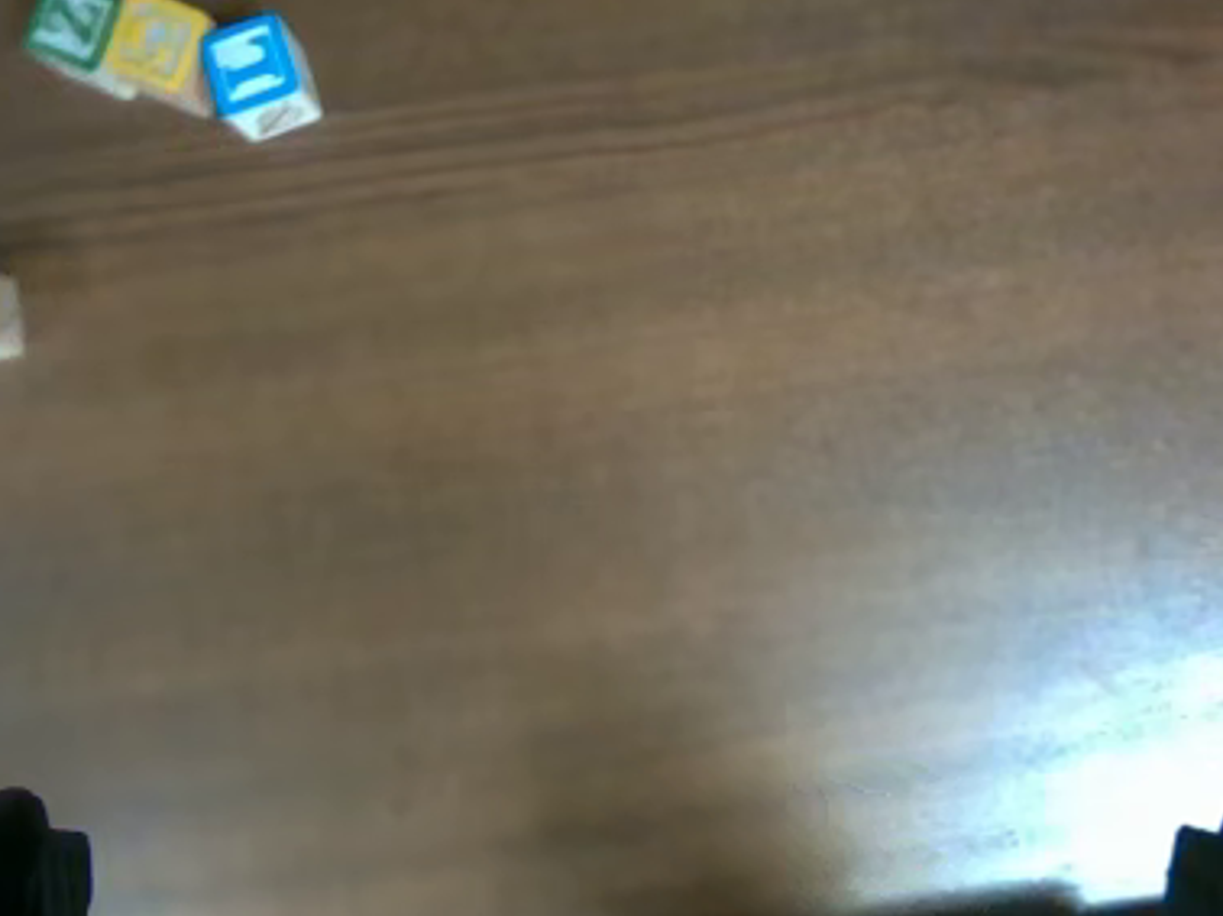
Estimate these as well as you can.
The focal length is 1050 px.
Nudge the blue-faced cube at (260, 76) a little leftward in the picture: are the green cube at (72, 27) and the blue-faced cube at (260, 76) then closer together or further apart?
Closer together.
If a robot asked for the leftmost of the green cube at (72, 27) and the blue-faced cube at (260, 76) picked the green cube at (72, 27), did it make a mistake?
No.
